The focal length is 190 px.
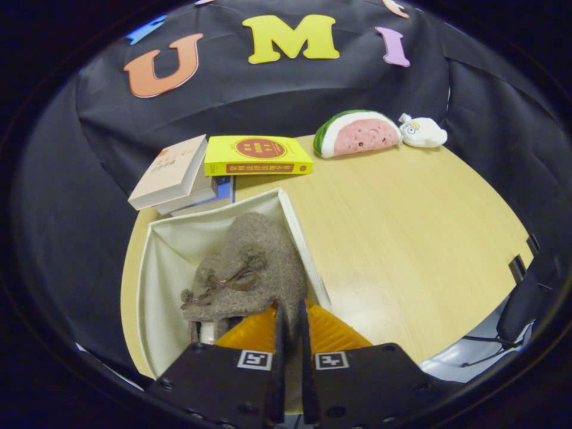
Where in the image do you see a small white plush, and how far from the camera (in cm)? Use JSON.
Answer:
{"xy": [422, 131], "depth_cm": 48.7}

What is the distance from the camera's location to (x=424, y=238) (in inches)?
12.19

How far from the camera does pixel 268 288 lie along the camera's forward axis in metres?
0.139

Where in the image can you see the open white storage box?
(167,262)

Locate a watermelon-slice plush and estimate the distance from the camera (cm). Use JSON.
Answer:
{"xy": [358, 133], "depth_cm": 46.8}

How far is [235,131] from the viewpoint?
2.199 ft

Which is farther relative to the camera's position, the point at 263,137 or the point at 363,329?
the point at 263,137

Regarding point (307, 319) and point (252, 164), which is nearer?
point (307, 319)

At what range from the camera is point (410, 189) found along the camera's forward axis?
1.387 feet

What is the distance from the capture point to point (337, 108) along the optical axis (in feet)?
2.189

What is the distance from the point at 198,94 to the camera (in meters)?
0.513

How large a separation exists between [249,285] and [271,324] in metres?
0.057

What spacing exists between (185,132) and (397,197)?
0.772 metres

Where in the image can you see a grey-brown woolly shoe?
(251,271)

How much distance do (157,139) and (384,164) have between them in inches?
33.46

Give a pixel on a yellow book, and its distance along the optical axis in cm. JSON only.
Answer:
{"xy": [257, 156], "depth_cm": 42.9}

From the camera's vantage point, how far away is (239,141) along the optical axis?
1.555 feet

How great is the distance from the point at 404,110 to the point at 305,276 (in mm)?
1046

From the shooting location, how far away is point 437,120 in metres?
0.735

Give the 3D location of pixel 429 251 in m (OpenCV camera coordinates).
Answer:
(0.274, 0.082, 0.285)

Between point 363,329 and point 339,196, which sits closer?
point 363,329

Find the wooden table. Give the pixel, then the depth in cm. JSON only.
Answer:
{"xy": [403, 238], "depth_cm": 31.9}

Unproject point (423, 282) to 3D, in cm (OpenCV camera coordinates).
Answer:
(23.1, 13.3, 24.4)
